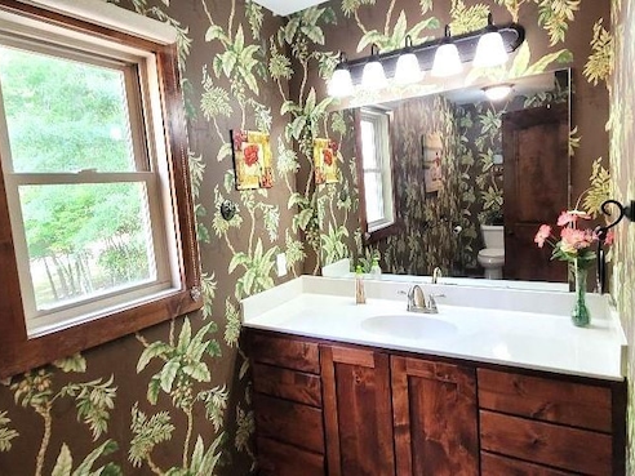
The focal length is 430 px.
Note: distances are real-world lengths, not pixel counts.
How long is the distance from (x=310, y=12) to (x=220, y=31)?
0.55 metres

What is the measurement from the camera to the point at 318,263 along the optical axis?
95.7 inches

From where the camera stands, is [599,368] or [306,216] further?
[306,216]

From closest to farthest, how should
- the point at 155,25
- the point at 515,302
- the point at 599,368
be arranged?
the point at 599,368 < the point at 155,25 < the point at 515,302

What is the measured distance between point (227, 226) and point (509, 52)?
143cm

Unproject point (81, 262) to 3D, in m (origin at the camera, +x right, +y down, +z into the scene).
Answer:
(-0.84, 0.09, 1.53)

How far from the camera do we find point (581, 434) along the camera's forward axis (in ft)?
4.44

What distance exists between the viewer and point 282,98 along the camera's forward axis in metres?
2.32

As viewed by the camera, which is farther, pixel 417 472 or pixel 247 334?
pixel 247 334

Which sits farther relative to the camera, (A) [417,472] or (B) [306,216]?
(B) [306,216]

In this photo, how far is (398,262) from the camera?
227 cm

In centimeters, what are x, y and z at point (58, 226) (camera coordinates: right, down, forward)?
(-88, -4, 146)

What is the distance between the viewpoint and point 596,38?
1612 mm

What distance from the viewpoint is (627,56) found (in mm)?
1201

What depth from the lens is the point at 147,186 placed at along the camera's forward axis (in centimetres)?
173

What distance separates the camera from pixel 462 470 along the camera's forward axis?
5.20 feet

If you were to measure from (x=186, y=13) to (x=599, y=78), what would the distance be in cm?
166

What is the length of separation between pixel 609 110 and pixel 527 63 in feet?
1.21

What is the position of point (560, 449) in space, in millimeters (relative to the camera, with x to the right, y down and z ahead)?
(795, 692, 1391)

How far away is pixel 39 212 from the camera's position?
140 cm

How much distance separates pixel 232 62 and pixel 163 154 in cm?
61

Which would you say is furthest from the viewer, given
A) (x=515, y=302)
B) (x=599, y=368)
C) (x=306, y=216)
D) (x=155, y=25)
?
(x=306, y=216)

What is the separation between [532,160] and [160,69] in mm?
1581
